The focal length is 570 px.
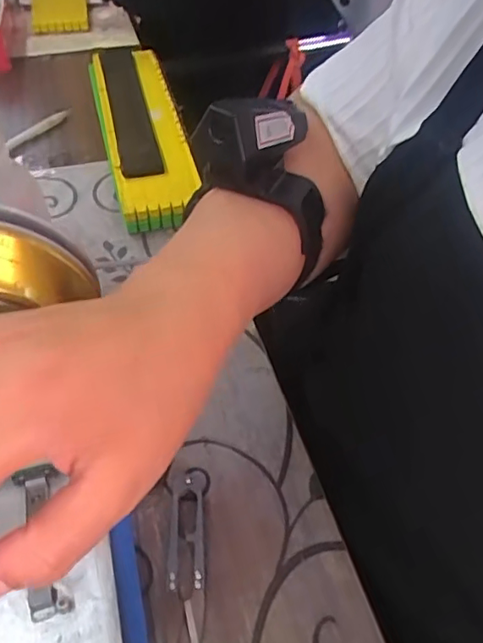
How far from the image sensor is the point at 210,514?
358 millimetres

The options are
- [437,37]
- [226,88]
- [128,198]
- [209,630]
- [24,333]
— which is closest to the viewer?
[24,333]

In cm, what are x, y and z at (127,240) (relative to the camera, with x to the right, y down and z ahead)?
(-10.5, -7.5, 52.7)

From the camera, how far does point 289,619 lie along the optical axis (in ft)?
1.054

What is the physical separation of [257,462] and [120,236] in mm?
259

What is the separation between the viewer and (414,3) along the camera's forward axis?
0.287 metres

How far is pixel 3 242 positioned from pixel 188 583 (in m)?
0.216

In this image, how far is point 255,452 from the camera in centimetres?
39.0

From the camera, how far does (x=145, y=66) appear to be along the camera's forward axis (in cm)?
66.9

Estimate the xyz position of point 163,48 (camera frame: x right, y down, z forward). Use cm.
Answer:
(-11.3, -39.8, 82.9)

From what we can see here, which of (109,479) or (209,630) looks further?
(209,630)

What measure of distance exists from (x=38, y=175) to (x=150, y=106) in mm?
139

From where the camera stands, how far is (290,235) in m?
0.302

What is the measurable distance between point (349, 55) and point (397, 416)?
0.226 meters

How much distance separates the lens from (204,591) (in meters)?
0.329

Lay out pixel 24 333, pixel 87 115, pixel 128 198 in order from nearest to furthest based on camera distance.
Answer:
pixel 24 333 < pixel 128 198 < pixel 87 115

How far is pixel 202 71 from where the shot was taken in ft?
2.795

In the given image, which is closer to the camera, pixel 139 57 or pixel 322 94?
pixel 322 94

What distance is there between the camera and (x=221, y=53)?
85.3 cm

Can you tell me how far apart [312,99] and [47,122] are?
39.0 centimetres

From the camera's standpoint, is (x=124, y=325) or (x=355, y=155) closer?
(x=124, y=325)

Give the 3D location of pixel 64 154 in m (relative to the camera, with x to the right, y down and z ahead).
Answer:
(-0.195, -0.185, 0.631)

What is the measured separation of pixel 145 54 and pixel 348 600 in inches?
24.51
